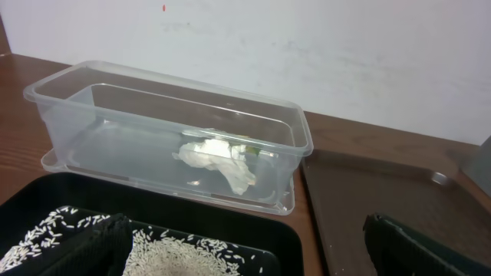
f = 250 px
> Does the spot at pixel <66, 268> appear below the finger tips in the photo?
yes
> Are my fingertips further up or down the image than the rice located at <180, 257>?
up
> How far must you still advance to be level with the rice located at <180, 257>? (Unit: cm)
9.7 cm
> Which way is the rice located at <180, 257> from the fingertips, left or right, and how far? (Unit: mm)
left: 65 mm
